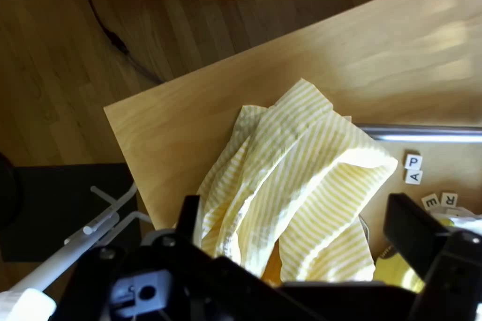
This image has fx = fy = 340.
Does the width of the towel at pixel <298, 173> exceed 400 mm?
no
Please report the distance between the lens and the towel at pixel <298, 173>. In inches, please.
14.3 in
